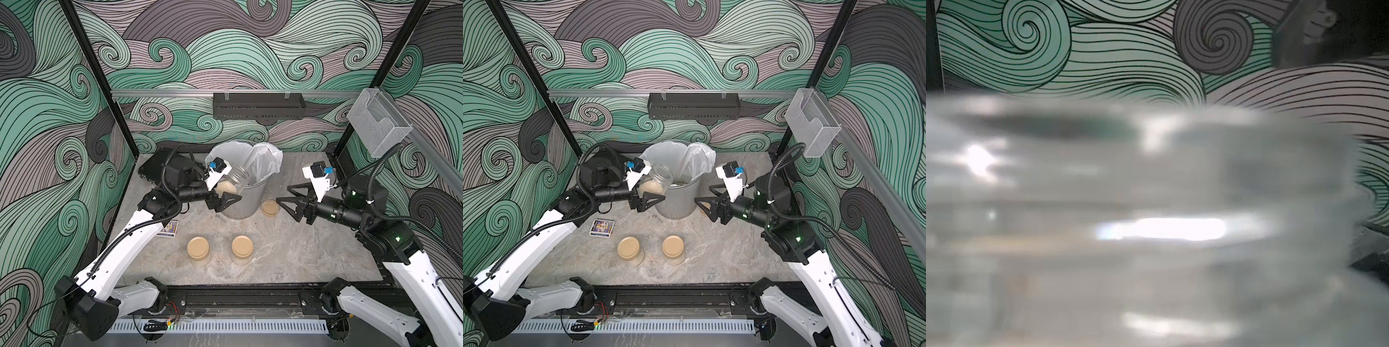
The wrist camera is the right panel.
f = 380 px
Is the surface at (1213,77) nearer than 16 in to the camera or not?
No

Is the surface at (997,78) nearer than 10 in to the camera or not?
No

Is the surface at (1141,79) nearer than 60 in to the camera or not?
Yes

Is the surface at (1026,29) nearer than 40 in to the camera or not?
Yes

Is the surface at (1259,86) nearer than 70 in to the camera or not?
Yes

Is the surface at (1128,5) nearer than 60 in to the camera or not?
Yes

How far from the camera would you say the surface at (1145,5) is? Tell me briefly.
Around 26.6 in.

Between the surface at (997,78) and the surface at (1141,79), what's the distance? Tell me briefly.
Approximately 11.6 in.

